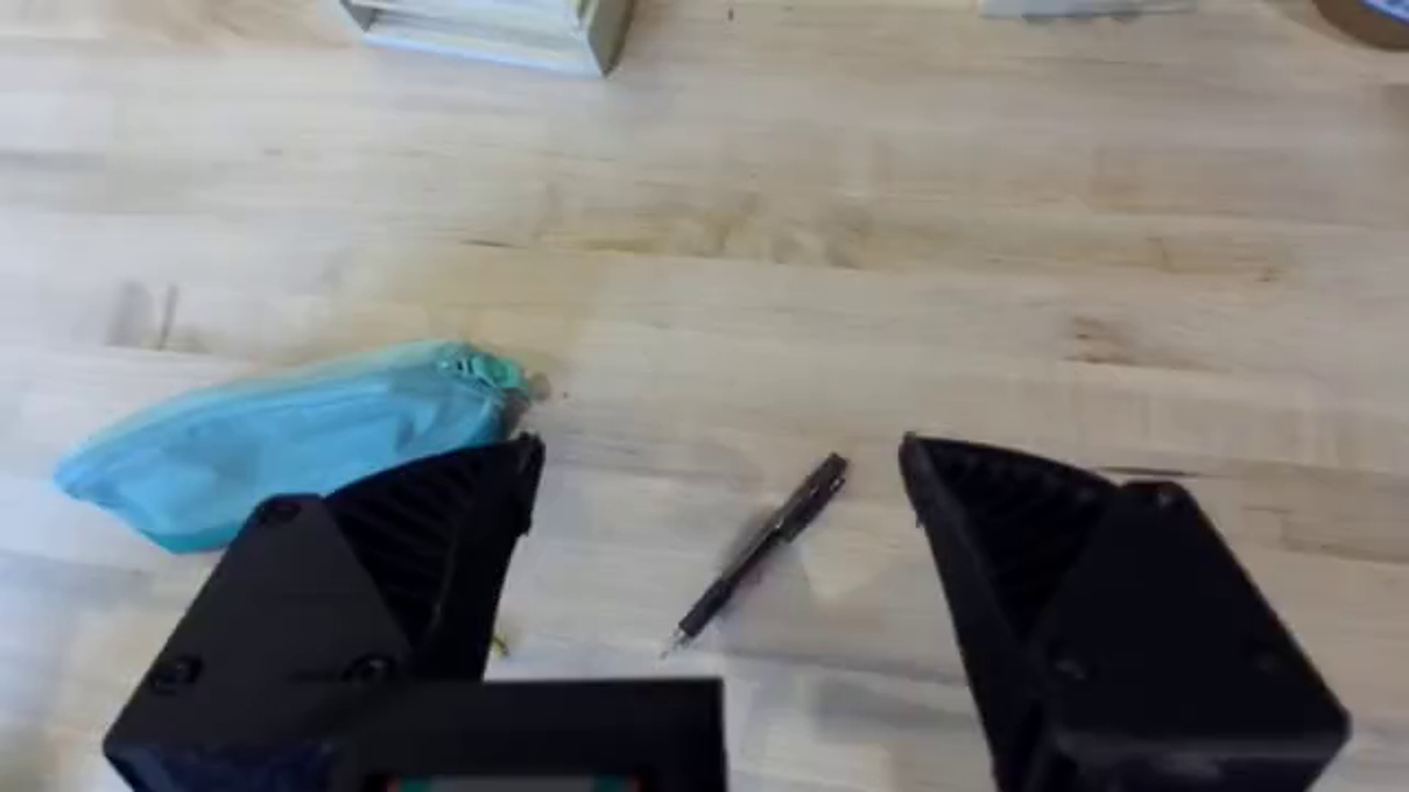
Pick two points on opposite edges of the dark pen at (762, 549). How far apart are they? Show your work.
Physical size ≈ 14.8 cm
Endpoints: (663, 656), (845, 461)
Size in pixels = √((845 − 663)² + (656 − 461)²) = 267 px
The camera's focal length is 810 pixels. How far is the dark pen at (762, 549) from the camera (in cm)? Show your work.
Depth = focal length × physical size ÷ size in pixels = 810 × 14.8 ÷ 267 = 44.9 cm
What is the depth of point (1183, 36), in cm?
49.2
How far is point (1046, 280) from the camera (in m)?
0.465
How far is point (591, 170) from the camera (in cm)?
52.3
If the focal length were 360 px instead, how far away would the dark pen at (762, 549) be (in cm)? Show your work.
Depth = focal length × physical size ÷ size in pixels = 360 × 14.8 ÷ 267 = 20.0 cm
